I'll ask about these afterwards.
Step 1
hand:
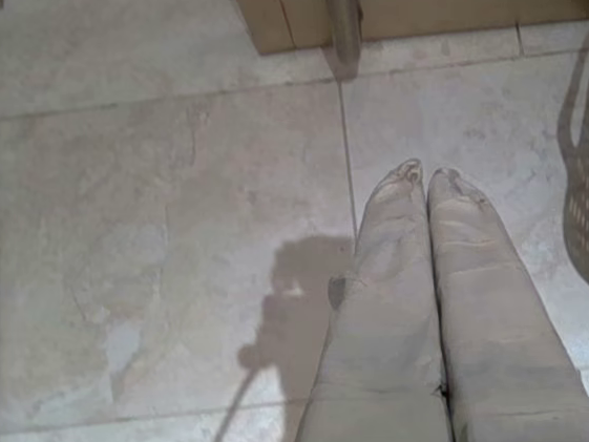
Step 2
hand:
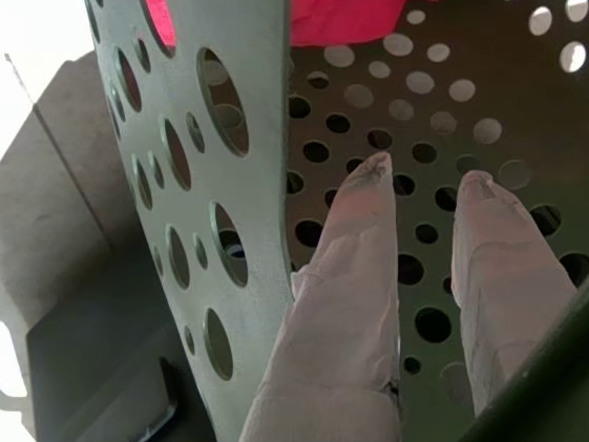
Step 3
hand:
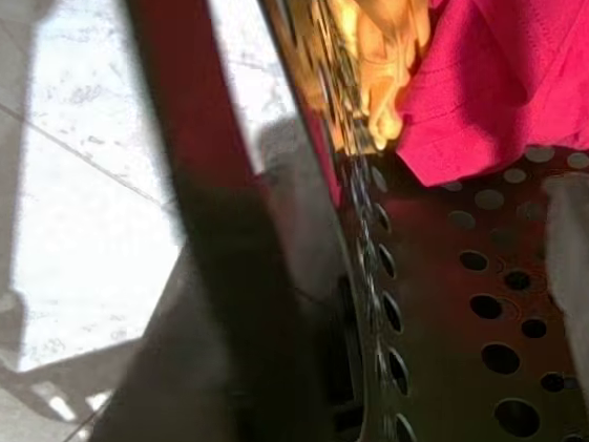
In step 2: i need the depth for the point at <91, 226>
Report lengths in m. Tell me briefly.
About 0.580m from the camera.
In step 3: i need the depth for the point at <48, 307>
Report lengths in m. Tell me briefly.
Somewhere near 0.574m.
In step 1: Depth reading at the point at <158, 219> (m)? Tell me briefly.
Depth: 0.752m.
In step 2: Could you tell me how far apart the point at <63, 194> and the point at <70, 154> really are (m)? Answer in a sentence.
My estimate is 0.040m.
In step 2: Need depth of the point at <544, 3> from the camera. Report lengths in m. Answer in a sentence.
It's roughly 0.264m from the lens.
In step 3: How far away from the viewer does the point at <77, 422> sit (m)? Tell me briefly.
0.664m, roughly.
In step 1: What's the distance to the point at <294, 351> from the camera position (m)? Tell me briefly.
0.699m.
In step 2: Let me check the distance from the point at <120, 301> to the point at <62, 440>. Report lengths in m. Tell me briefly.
Estimated: 0.113m.
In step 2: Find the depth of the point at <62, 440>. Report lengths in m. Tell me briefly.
Roughly 0.426m from the viewpoint.
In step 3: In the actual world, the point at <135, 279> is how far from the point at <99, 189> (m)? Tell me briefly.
Somewhere around 0.084m.
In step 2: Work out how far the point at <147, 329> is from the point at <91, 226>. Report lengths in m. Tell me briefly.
Just about 0.158m.
